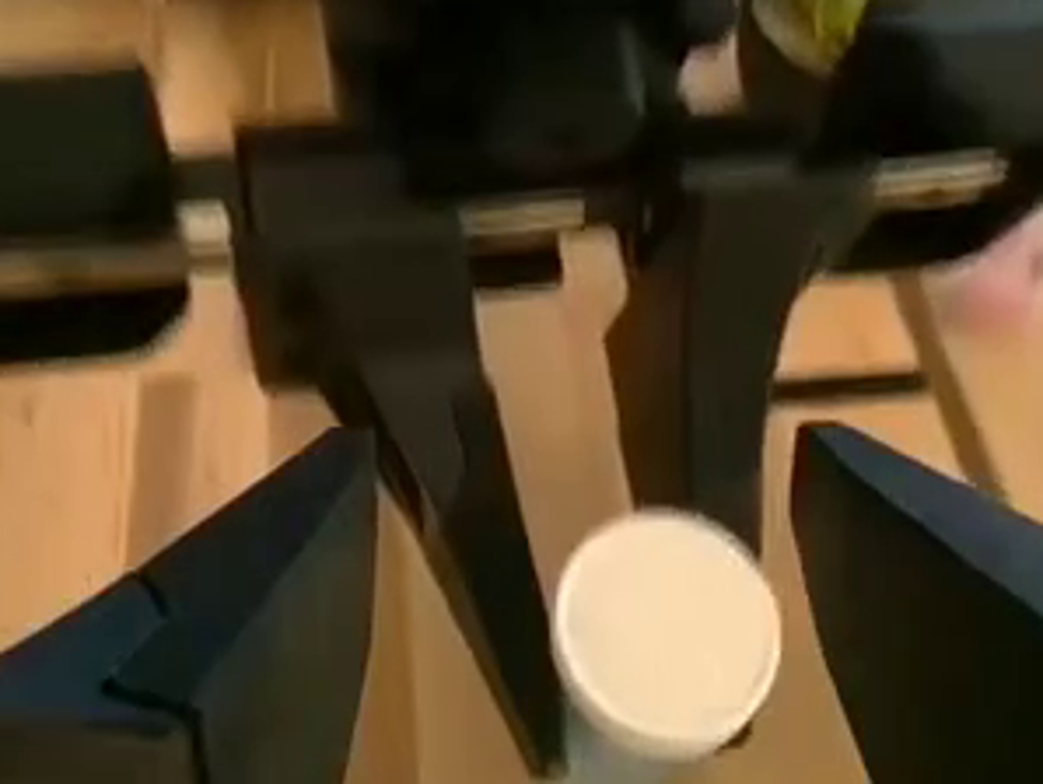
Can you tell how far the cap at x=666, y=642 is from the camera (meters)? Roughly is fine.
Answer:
0.13 m
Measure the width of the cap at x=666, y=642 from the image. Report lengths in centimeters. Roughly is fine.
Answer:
3 cm
